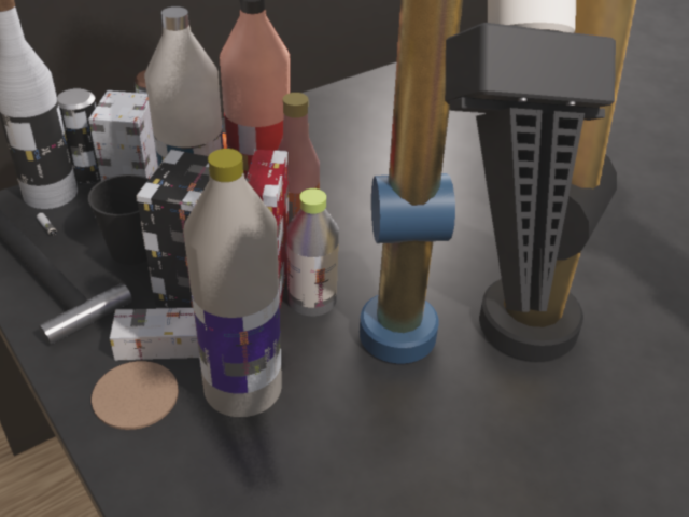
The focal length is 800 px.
the cup @ (120, 226) further than 2 m from cam -> No
Let me know whether the bottle @ (312, 256) is farther from the camera than 0.7 m. -> Yes
Depth-wise, which is further back, the point at (626, 445) or the point at (140, 77)? -> point at (140, 77)
What distance is the point at (80, 14) from the camera at (meters)? Number only. -> 1.391
The point at (665, 280) and the point at (664, 113): which of them is farther from the lens? -> point at (664, 113)
Identify the one closer to the camera: the point at (208, 97) or the point at (375, 134). -> point at (208, 97)
